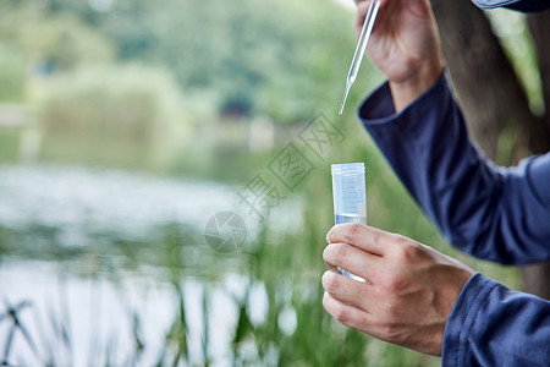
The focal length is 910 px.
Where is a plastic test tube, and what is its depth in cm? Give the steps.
Position in the image: (350, 197)
Edge pixels: (348, 163), (352, 278)
Size in the image = √((352 − 348)² + (278 − 163)²) = 115 px
Physical size ≈ 9.8 cm
Depth = focal length × physical size ÷ size in the image = 910 × 9.8 ÷ 115 = 77.5 cm
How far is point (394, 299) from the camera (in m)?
0.69
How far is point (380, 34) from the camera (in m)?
0.96
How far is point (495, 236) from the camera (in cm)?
107.7
